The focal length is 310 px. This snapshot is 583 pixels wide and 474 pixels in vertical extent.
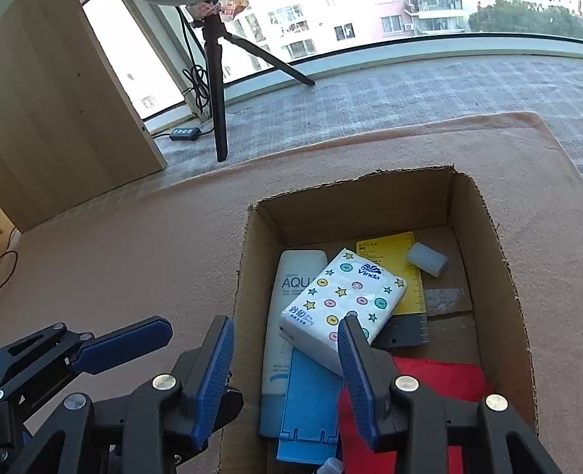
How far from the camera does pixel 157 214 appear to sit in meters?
0.372

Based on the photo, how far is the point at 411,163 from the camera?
28.5 cm

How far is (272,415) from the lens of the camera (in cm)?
16.9

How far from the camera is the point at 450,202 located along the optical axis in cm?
21.5

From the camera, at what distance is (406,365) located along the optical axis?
5.73 inches

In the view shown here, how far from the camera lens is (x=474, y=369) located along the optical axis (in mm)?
145

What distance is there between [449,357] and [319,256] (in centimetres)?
12.1

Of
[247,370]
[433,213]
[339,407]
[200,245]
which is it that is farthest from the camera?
[200,245]

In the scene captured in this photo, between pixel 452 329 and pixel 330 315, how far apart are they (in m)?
0.094

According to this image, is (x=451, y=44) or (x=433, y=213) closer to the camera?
(x=433, y=213)

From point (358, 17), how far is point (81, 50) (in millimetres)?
495

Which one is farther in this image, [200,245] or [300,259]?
[200,245]

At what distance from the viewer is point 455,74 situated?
35.6 centimetres

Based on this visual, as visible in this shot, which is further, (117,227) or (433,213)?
(117,227)

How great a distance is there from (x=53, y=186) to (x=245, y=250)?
1.655ft

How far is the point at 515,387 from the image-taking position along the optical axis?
119mm

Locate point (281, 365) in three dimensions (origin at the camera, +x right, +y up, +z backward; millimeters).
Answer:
(-6, -81, -184)

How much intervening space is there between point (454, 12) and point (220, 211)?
631mm

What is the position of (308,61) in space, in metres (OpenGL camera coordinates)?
(0.030, 0.303, -0.473)

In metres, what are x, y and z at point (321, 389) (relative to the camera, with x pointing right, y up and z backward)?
(0.018, -0.090, -0.167)

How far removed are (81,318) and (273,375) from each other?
0.289 metres

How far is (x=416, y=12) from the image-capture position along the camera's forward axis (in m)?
0.473

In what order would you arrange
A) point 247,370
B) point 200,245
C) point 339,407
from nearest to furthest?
1. point 339,407
2. point 247,370
3. point 200,245
